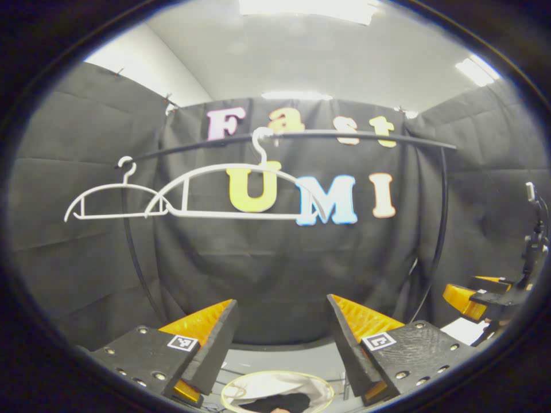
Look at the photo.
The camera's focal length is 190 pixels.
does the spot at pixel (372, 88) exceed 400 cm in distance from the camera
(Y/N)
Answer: N.
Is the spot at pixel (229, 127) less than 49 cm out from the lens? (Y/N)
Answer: N.
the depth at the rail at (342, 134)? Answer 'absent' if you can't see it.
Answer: 34 cm.
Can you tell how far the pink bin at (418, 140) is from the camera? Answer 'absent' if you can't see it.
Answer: absent
